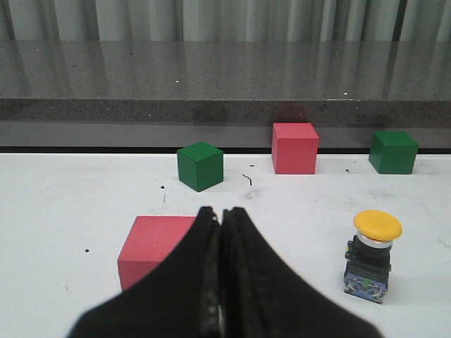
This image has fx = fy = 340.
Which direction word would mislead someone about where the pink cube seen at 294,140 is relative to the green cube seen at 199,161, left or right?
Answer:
Left
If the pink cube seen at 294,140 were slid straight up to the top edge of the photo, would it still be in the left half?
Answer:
No
